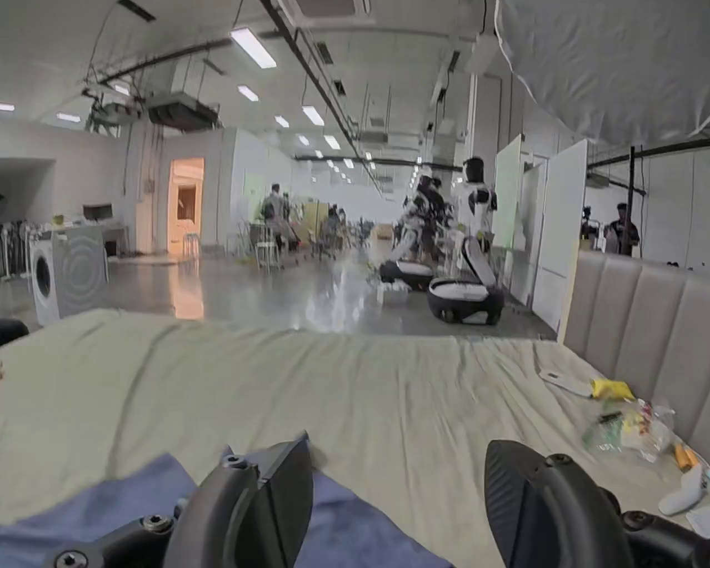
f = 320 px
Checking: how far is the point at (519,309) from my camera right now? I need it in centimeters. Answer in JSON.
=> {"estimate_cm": 325.5}
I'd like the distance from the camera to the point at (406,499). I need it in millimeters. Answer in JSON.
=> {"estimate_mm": 357}
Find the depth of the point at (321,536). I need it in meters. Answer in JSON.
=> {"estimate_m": 0.295}
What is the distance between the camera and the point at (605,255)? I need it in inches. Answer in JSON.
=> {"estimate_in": 29.5}
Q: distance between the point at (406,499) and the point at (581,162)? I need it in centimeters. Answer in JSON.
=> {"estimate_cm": 279.5}
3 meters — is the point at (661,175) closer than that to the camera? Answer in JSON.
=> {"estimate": false}
